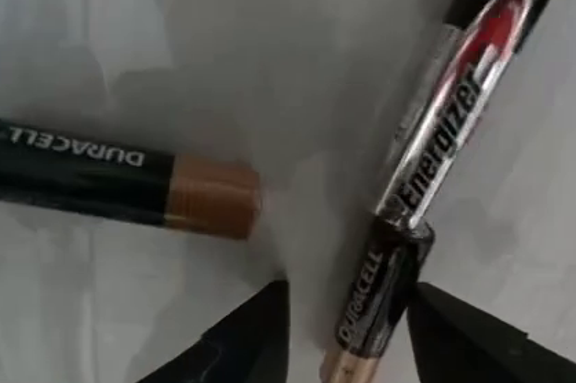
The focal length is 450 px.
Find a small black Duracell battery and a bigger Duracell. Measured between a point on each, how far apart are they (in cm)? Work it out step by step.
Small black Duracell battery: pixel (374, 309), depth ≈ 9.7 cm
Bigger Duracell: pixel (109, 177), depth ≈ 7.6 cm
Gap in the image plane ≈ 5.5 cm
Depth gap = 9.7 − 7.6 = 2.1 cm
Distance = √(gap in the image plane² + depth gap²) = √(5.5² + 2.1²) = 5.9 cm
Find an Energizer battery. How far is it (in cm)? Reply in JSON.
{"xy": [454, 98], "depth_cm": 8.1}
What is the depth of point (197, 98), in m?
0.083
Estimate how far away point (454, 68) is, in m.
0.080
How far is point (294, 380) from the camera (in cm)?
12.5
